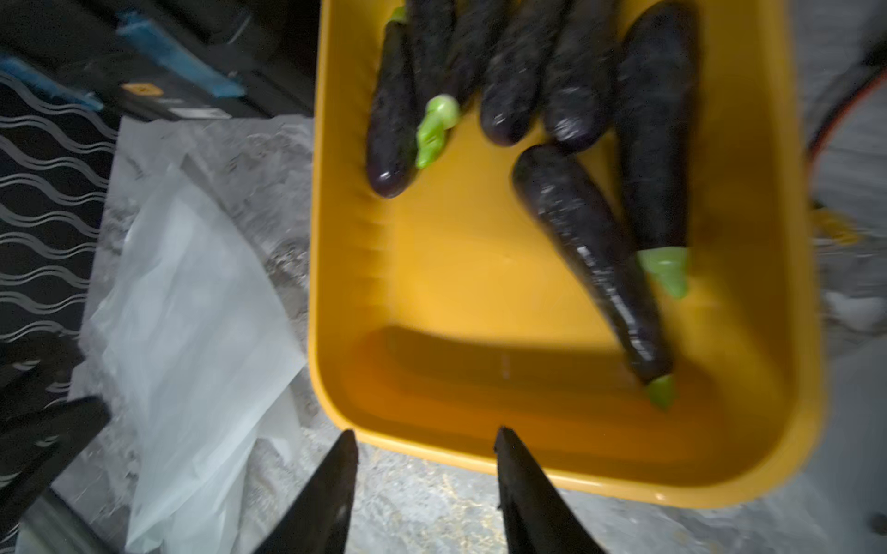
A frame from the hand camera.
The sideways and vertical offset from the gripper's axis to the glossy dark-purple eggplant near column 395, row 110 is 0.028 m left and 0.085 m up.
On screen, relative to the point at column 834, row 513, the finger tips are higher.
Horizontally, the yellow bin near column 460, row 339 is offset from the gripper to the right.
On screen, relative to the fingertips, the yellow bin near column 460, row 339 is higher.
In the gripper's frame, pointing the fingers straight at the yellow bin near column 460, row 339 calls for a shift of 0.022 m right and 0.062 m down.
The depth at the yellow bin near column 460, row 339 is 0.238 m.
